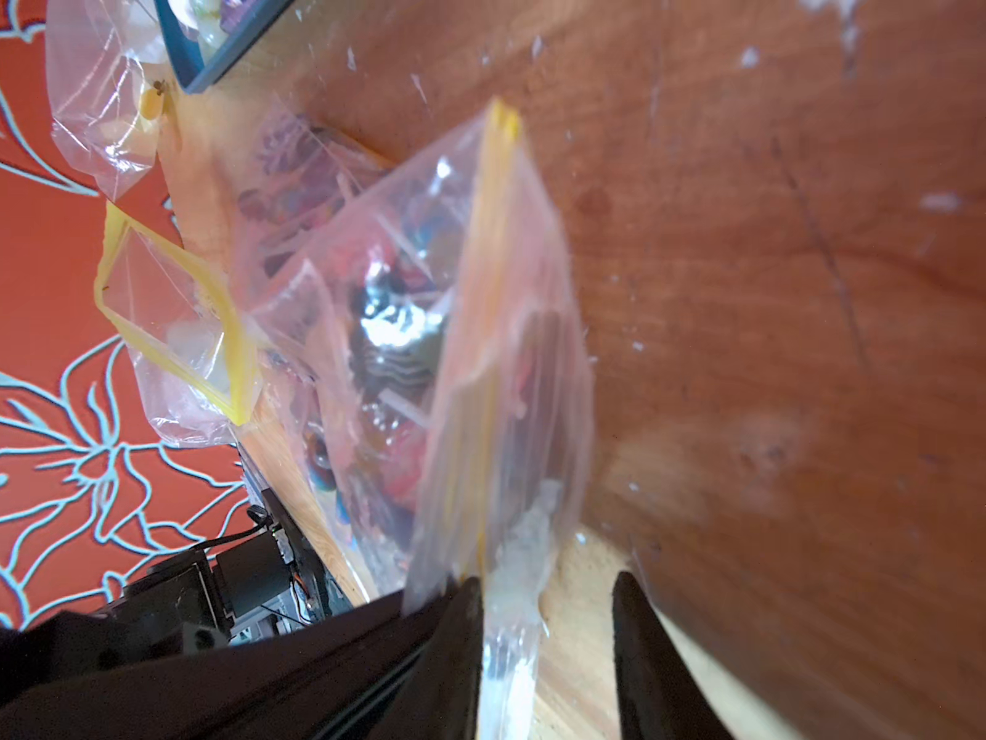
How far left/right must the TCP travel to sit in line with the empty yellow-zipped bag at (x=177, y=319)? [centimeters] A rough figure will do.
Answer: left by 27 centimeters
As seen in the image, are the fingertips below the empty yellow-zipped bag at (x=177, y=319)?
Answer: yes
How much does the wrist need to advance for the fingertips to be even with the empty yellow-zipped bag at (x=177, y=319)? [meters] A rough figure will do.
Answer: 0.21 meters
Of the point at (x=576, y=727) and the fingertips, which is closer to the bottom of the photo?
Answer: the point at (x=576, y=727)
